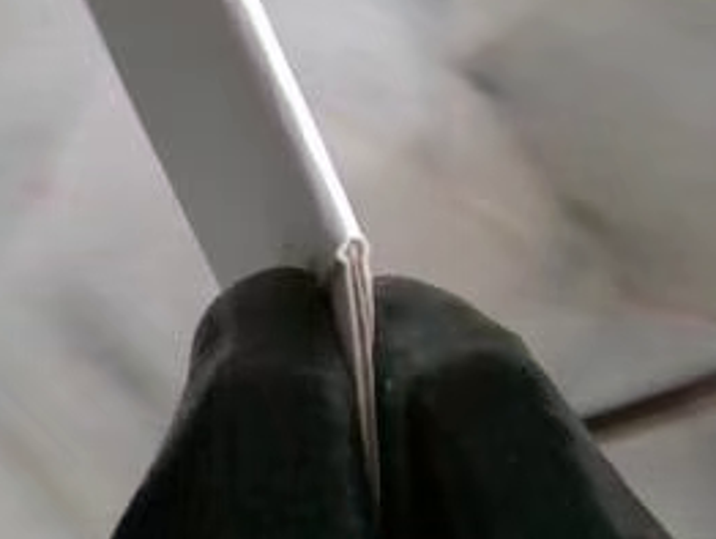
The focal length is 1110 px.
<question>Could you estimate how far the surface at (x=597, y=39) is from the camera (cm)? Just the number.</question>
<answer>85.0</answer>
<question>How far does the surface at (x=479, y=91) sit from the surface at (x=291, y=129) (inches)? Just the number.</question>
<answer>29.3</answer>
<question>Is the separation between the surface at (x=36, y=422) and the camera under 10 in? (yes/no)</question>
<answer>no</answer>
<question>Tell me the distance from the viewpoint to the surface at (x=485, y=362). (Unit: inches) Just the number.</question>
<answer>3.0</answer>
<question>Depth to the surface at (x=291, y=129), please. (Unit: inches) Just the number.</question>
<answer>3.6</answer>
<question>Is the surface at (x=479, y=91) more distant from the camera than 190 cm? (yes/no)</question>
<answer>no</answer>
